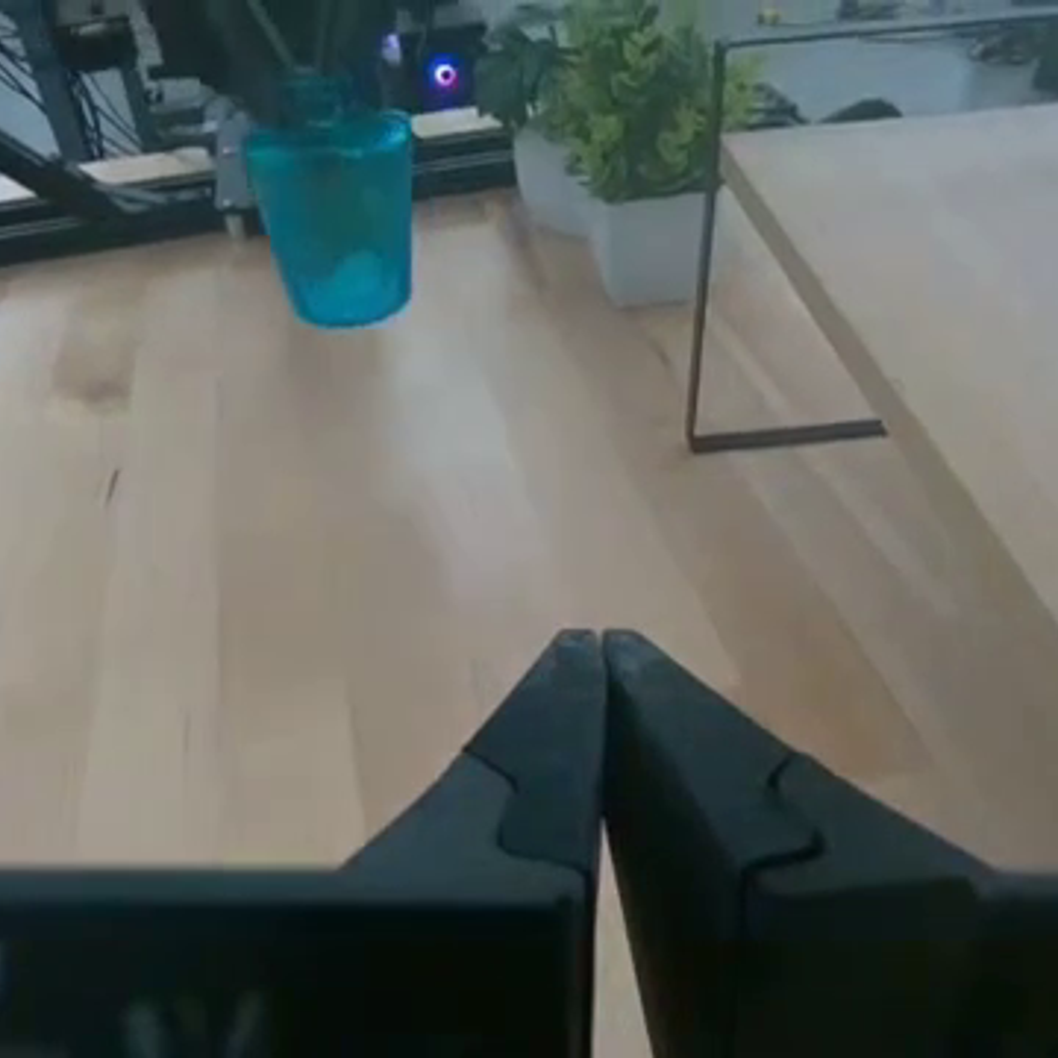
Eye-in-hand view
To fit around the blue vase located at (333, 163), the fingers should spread 6.1 cm.
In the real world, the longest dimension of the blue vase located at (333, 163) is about 9.7 cm.
